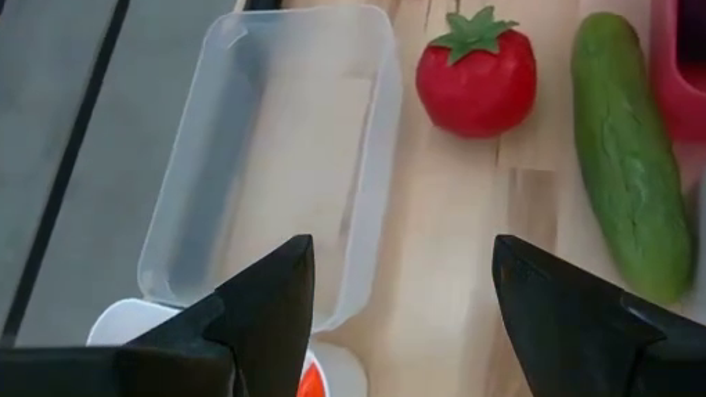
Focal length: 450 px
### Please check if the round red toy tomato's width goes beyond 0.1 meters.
no

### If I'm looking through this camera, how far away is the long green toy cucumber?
0.22 meters.

